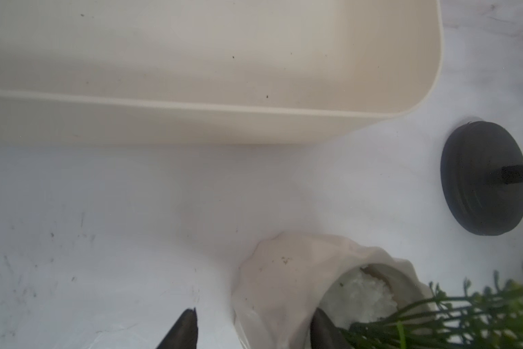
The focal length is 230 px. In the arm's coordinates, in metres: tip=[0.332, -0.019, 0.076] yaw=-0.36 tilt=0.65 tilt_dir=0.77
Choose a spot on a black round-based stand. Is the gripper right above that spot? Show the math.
Black round-based stand: at (487, 175)
Where the gripper would land: (225, 283)
Offset right in the image ≈ 0.257 m
Offset up in the image ≈ 0.081 m
Image right, in the arm's axes = (cos(yaw), sin(yaw)) = (cos(-0.36), sin(-0.36)) = (0.936, -0.352)
Image up, in the arm's axes = (-sin(yaw), cos(yaw)) = (0.352, 0.936)
Move = offset right × image right + offset up × image up = 0.257 × (0.936, -0.352) + 0.081 × (0.352, 0.936) = (0.269, -0.015) m
Target = tip + move = (0.332, -0.019) + (0.269, -0.015) = (0.601, -0.034) m
Length of the move = √(0.269² + (-0.015)²) = 0.269 m
Lined up (within 0.02 m)? 0.269 ≥ 0.02, so no
